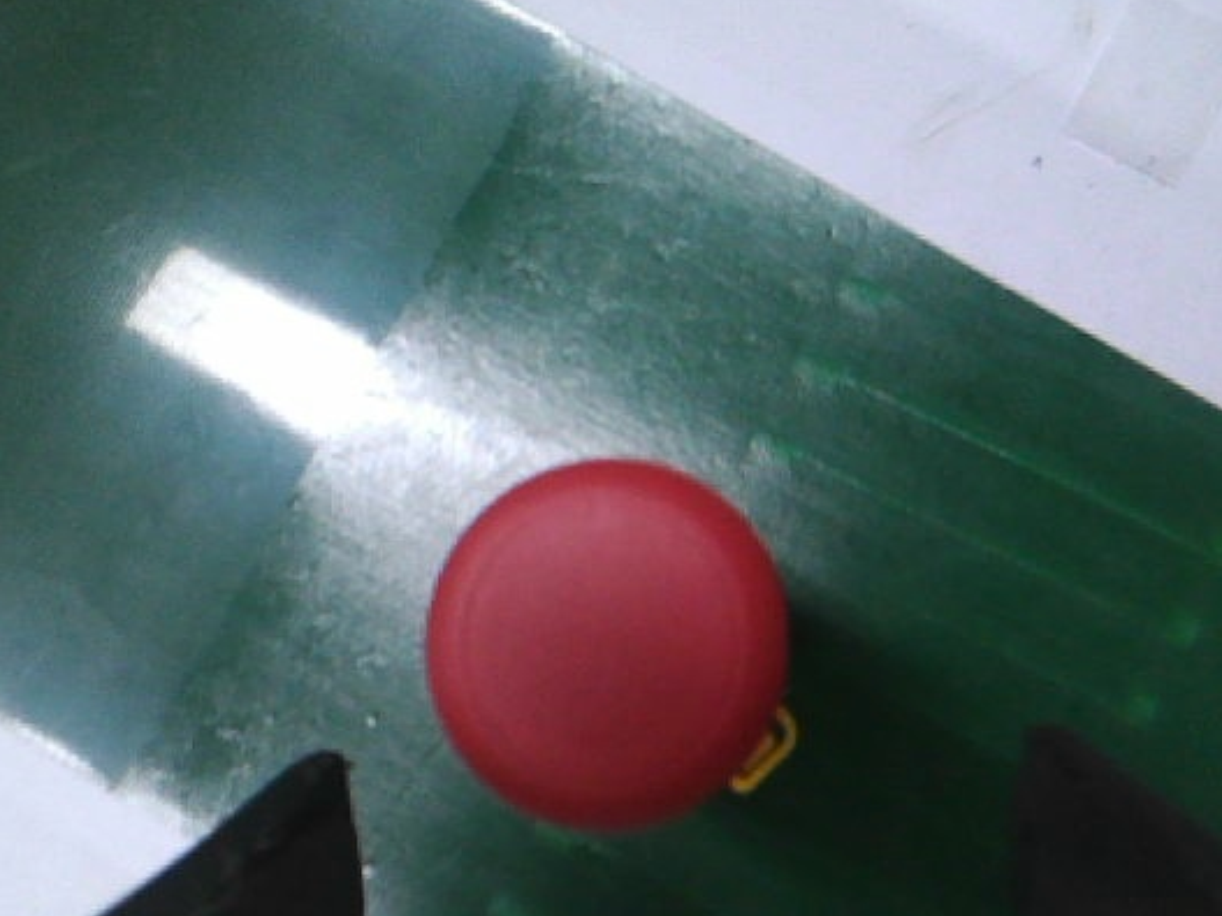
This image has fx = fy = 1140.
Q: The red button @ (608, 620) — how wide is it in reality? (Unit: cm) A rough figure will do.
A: roughly 4 centimeters
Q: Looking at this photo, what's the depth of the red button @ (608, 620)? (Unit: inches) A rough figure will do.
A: roughly 5 inches
